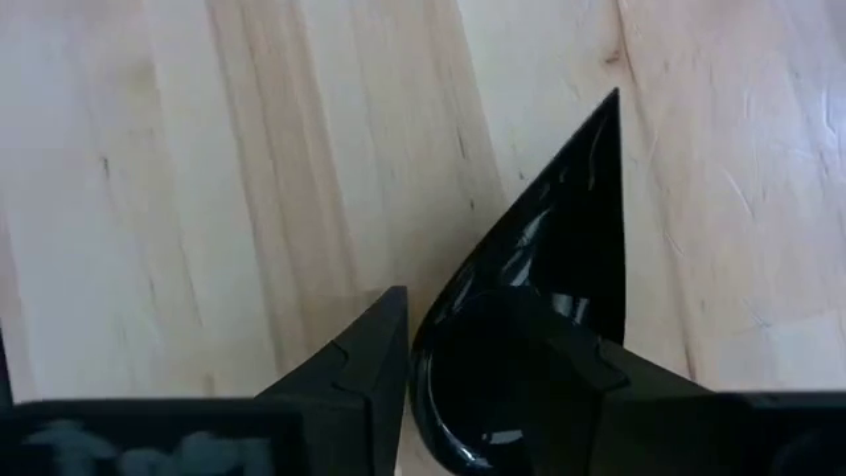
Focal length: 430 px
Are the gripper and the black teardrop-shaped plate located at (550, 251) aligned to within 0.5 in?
No.

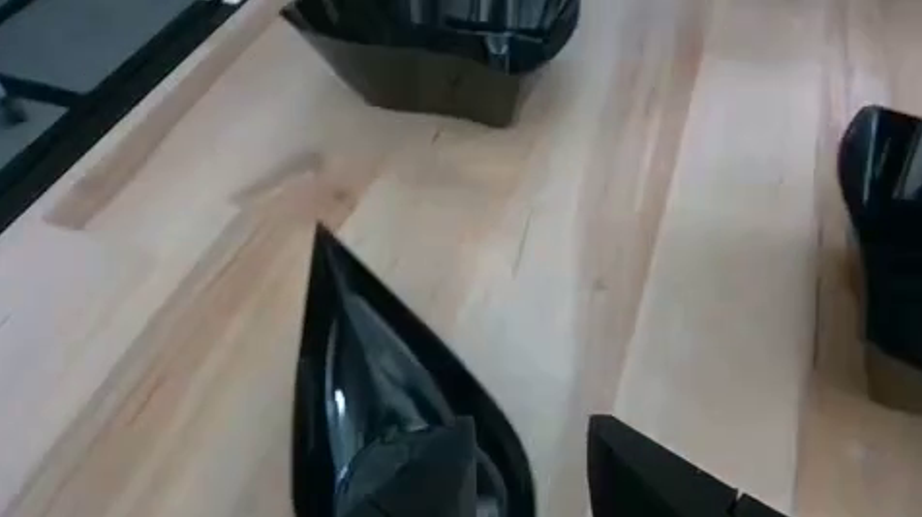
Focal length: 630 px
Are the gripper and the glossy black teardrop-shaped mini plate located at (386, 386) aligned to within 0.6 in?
No.

